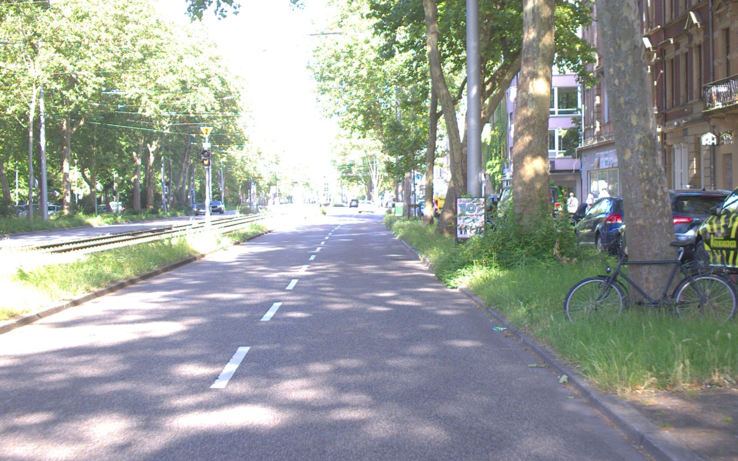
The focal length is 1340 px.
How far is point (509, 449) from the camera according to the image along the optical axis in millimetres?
8381

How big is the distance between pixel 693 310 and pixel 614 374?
3.58 m

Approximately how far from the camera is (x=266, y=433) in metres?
8.90

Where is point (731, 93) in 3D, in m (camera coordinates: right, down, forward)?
(12.45, -4.70, 46.15)

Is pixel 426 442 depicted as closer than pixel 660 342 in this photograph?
Yes

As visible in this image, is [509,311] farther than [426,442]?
Yes

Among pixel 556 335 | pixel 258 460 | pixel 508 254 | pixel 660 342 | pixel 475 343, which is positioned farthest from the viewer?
pixel 508 254

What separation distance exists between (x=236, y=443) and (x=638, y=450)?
2495mm

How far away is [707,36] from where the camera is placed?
51.2 meters

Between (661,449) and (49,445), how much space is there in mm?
3781

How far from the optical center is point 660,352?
35.2 ft

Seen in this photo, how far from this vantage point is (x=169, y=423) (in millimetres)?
9190

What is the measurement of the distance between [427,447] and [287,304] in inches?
444

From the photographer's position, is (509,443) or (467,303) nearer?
(509,443)

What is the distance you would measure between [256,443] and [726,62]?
4359 centimetres

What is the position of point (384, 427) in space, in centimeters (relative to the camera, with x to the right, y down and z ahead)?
(11, 133, 916)

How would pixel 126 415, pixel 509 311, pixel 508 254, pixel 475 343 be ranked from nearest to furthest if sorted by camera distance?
pixel 126 415
pixel 475 343
pixel 509 311
pixel 508 254

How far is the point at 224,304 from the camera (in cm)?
1959

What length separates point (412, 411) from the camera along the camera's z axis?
9.74m

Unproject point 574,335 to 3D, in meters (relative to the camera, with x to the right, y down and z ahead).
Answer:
(1.92, 0.98, 12.58)

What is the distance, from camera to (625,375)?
9.94 metres

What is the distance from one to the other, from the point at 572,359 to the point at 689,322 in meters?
1.37

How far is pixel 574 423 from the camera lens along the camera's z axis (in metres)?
9.35
